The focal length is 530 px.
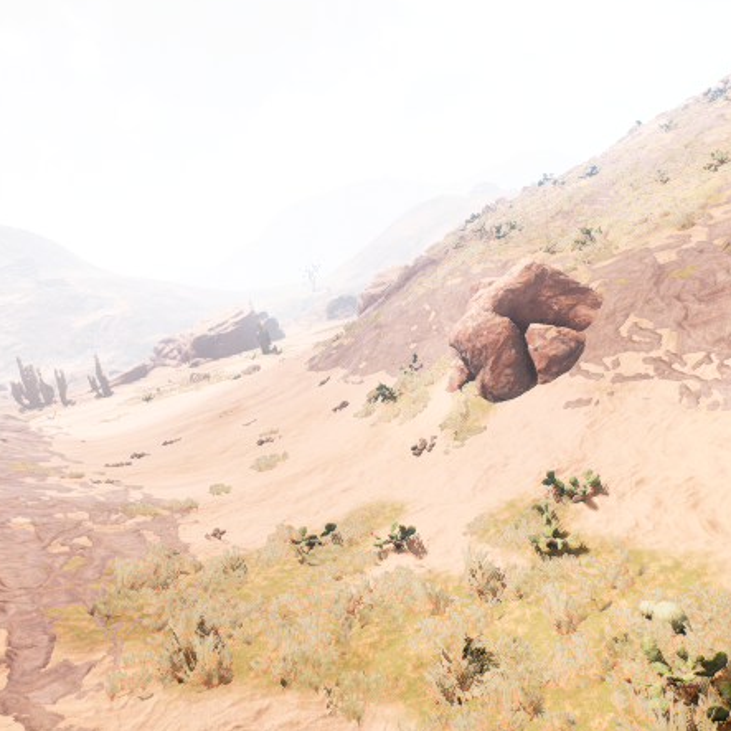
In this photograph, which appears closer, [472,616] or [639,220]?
[472,616]

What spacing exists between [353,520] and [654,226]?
36.6 feet

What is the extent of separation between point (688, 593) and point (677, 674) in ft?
4.03

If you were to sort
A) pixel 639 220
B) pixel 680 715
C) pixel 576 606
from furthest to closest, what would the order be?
pixel 639 220 → pixel 576 606 → pixel 680 715

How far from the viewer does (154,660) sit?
616cm

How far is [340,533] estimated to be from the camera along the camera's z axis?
30.4 ft

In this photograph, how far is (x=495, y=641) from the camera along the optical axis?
589 centimetres

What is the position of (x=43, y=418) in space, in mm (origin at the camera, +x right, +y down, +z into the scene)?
(-25667, 4019, 44293)

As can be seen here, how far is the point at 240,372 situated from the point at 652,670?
36.9m

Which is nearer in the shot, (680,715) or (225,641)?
(680,715)

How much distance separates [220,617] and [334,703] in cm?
200

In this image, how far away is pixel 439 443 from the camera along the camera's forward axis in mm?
11901

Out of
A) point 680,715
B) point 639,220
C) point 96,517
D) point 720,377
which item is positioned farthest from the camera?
point 639,220

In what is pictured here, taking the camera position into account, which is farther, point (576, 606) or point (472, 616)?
point (472, 616)

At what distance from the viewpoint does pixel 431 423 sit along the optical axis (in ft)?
42.9

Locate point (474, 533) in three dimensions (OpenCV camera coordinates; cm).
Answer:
(165, 248, 808)

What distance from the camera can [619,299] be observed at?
482 inches

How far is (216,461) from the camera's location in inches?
642

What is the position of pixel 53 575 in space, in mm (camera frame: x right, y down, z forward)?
(-4083, 2720, 7463)

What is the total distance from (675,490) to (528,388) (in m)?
4.95

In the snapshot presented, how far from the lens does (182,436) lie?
853 inches

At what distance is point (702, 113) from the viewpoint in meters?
19.3

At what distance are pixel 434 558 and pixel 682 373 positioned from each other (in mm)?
5671
